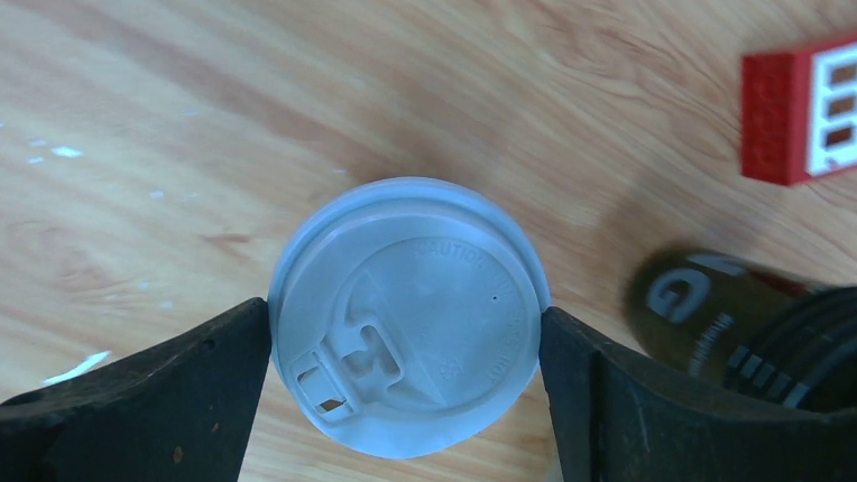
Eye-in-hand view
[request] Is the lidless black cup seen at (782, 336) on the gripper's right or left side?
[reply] right
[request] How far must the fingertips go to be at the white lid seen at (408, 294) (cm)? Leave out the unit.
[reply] 1.6
